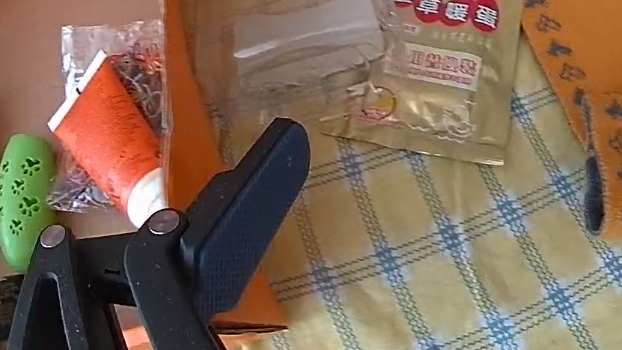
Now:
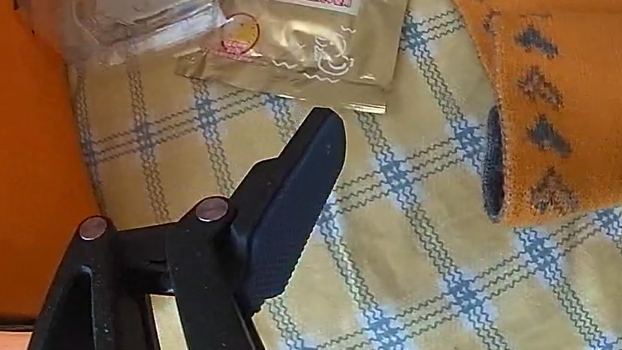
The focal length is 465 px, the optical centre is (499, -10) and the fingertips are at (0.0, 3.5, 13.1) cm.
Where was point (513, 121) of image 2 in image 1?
[608, 166]
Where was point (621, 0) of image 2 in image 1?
out of view
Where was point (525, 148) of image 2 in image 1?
[617, 184]
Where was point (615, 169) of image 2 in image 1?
out of view
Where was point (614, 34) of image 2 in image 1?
out of view
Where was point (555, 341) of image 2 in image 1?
out of view
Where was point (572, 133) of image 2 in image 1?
out of view
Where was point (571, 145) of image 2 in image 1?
out of view
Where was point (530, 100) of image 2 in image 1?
[617, 152]
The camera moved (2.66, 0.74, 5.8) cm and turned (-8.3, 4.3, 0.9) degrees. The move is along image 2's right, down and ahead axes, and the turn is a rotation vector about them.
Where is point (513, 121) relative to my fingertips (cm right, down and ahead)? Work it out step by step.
Same point in image 1: (608, 166)
Lens distortion: too large to triangulate
Depth ~ 12.2 cm
Right of the camera = (x - centre x) * depth / focal length = (513 - 499) * 12.2 / 465 = 0.4 cm
Down from the camera = (y - centre y) * depth / focal length = (121 - (-10)) * 12.2 / 465 = 3.4 cm
From the fingertips = (right, down, depth) - fingertips = (0.4, 3.4, 12.2) - (0.0, 3.5, 13.1) = (0.4, -0.1, -0.9) cm
Between the fingers? yes
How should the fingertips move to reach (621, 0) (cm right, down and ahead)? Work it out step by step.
Same point in image 1: out of view, so can't triangulate
Depth ~ 19.8 cm
Right of the camera = (x - centre x) * depth / focal length = (621 - 499) * 19.8 / 465 = 5.2 cm
Down from the camera = (y - centre y) * depth / focal length = (0 - (-10)) * 19.8 / 465 = 0.4 cm
From the fingertips = (right, down, depth) - fingertips = (5.2, 0.4, 19.8) - (0.0, 3.5, 13.1) = (5.2, -3.1, 6.7) cm
Between the fingers? no
